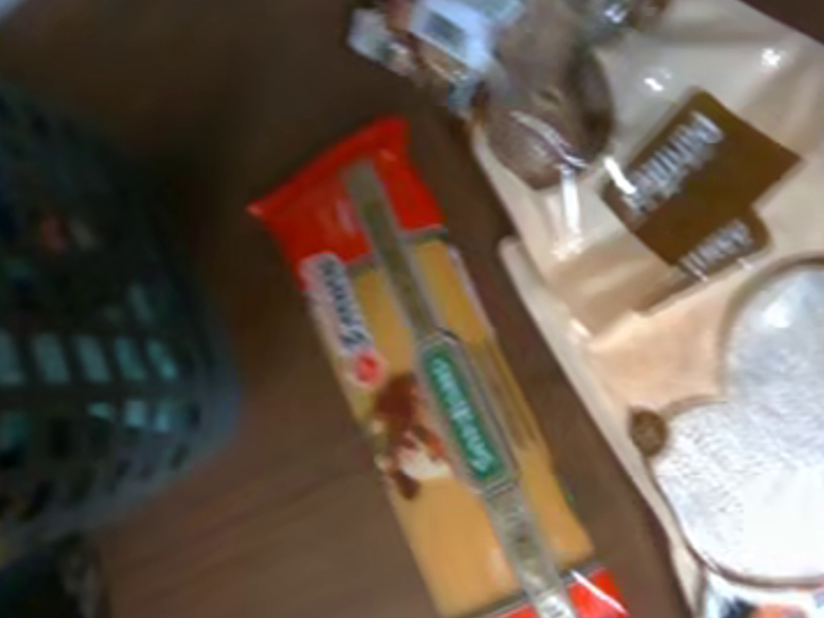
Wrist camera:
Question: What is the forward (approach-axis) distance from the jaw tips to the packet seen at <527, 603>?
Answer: Approximately 18.5 centimetres.

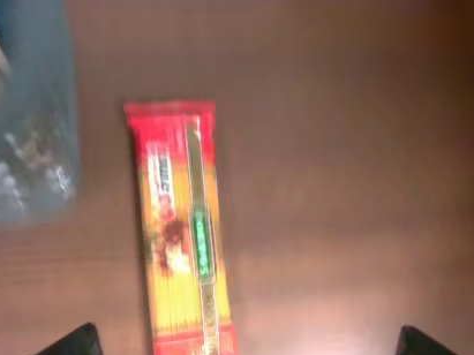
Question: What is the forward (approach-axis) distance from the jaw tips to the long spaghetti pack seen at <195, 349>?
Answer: Approximately 21.4 centimetres.

